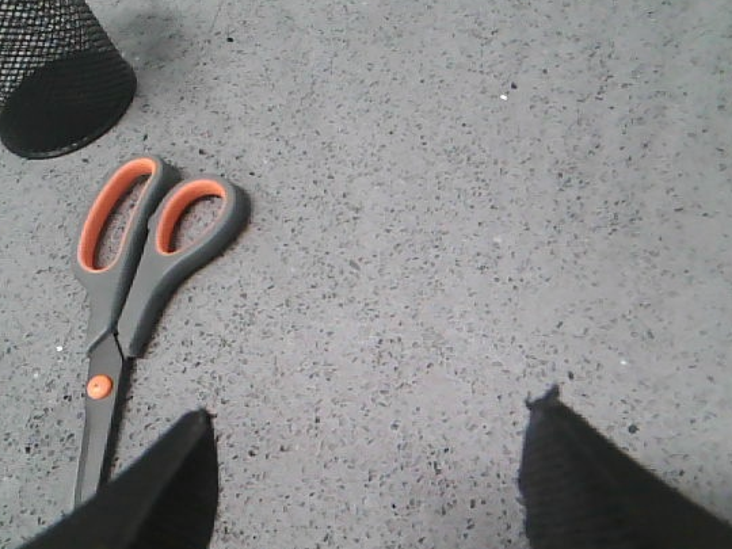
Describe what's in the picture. A pair of grey and orange scissors lies on a speckled grey surface near a black mesh container, with two dark gripper fingers at the bottom of the view.
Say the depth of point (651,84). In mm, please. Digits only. 309
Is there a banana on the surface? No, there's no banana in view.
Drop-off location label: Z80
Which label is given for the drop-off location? The drop-off location label is Z80.
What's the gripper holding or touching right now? Nothing that I can see.
